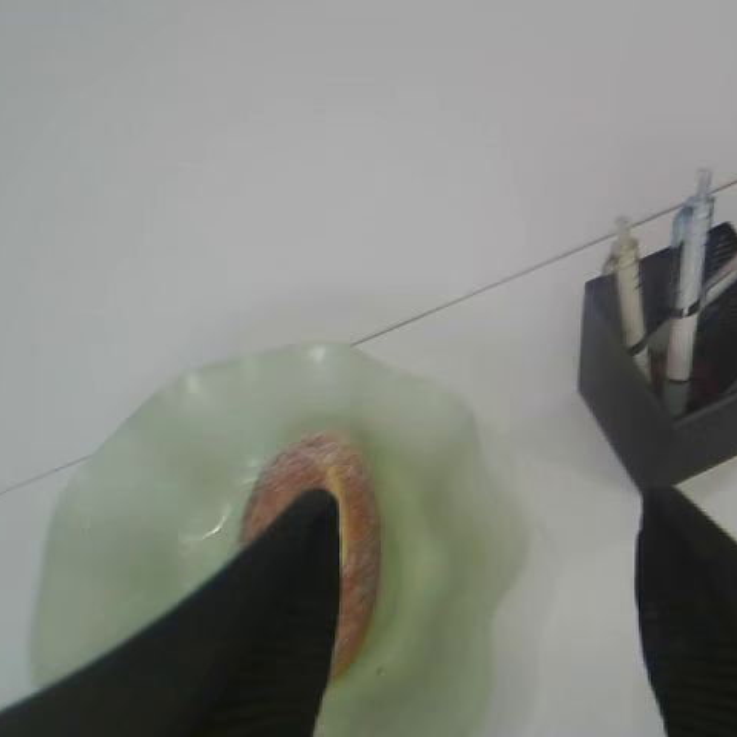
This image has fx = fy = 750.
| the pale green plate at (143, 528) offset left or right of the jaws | left: 16.4 centimetres |
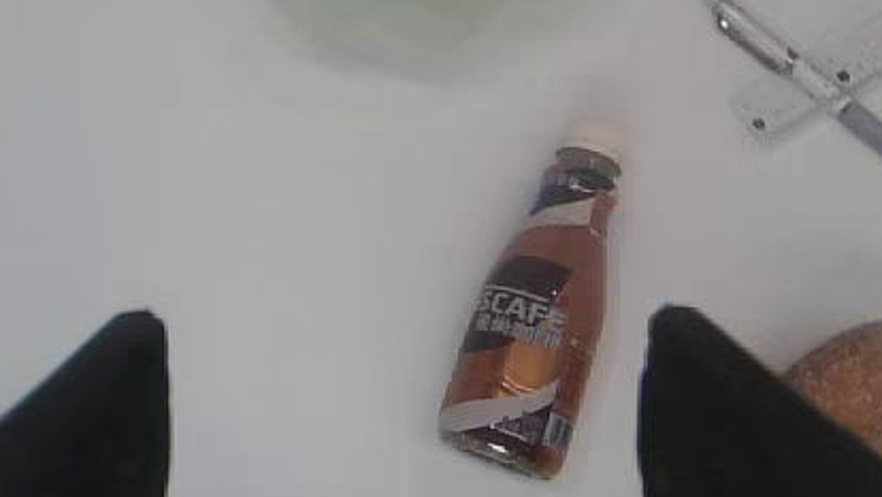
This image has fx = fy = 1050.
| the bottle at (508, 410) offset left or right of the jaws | right: 4.8 centimetres |
